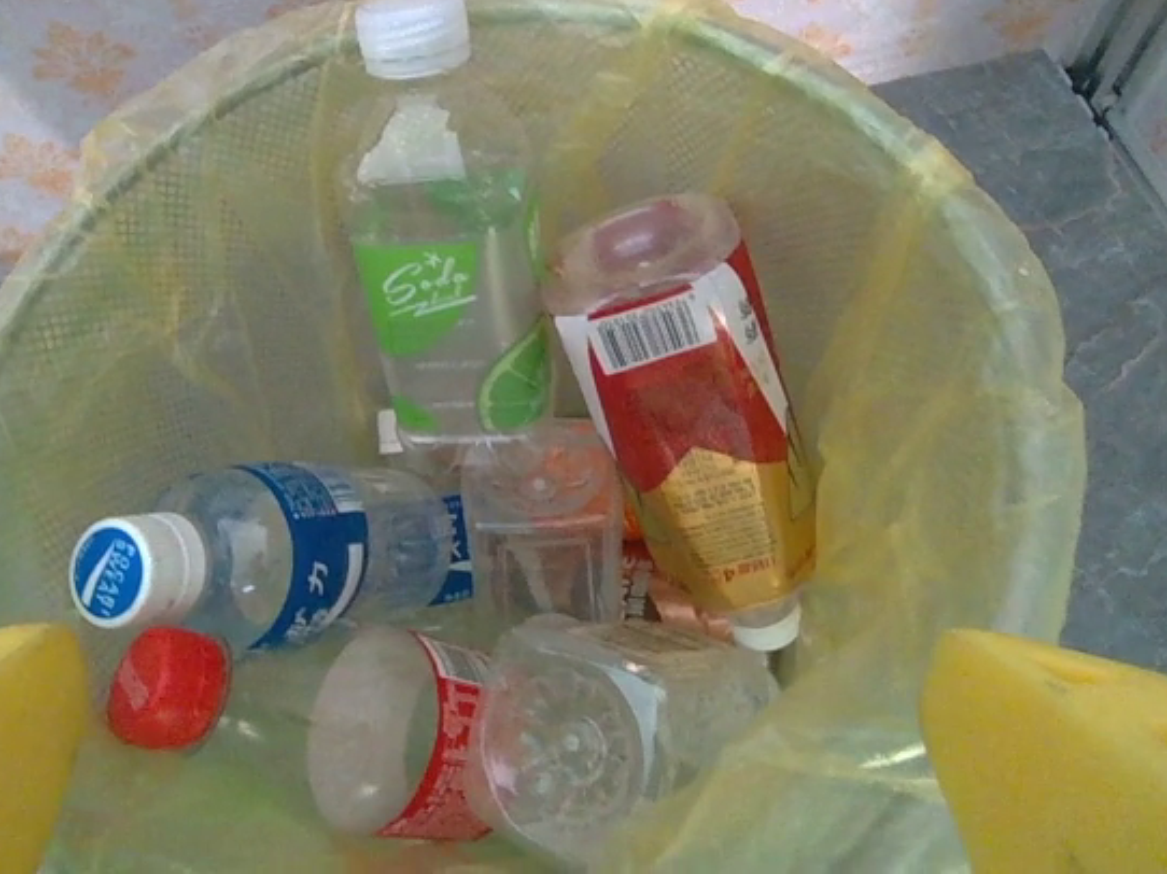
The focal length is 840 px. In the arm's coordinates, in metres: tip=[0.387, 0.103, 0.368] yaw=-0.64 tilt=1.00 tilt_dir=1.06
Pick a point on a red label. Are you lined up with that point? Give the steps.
Red label: pixel (438, 814)
Going straight down, the gripper lands at: (620, 768)
Error right in the image ≈ -0.057 m
Error up in the image ≈ -0.009 m
Image right, in the arm's axes = (cos(yaw), sin(yaw)) = (cos(-0.64), sin(-0.64)) = (0.802, -0.597)
Image up, in the arm's axes = (-sin(yaw), cos(yaw)) = (0.597, 0.802)
Move = error right × image right + error up × image up = -0.057 × (0.802, -0.597) + (-0.009) × (0.597, 0.802) = (-0.051, 0.027) m
Target = tip + move = (0.387, 0.103) + (-0.051, 0.027) = (0.336, 0.130) m
Length of the move = √((-0.051)² + 0.027²) = 0.058 m
Lined up (within 0.02 m)? 0.058 ≥ 0.02, so no
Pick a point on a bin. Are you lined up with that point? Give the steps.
Bin: pixel (179, 330)
Going straight down, the gripper lands at: (620, 768)
Error right in the image ≈ -0.136 m
Error up in the image ≈ 0.134 m
Image right, in the arm's axes = (cos(yaw), sin(yaw)) = (cos(-0.64), sin(-0.64)) = (0.802, -0.597)
Image up, in the arm's axes = (-sin(yaw), cos(yaw)) = (0.597, 0.802)
Move = error right × image right + error up × image up = -0.136 × (0.802, -0.597) + 0.134 × (0.597, 0.802) = (-0.029, 0.189) m
Target = tip + move = (0.387, 0.103) + (-0.029, 0.189) = (0.358, 0.292) m
Length of the move = √((-0.029)² + 0.189²) = 0.191 m
Lined up (within 0.02 m)? 0.191 ≥ 0.02, so no
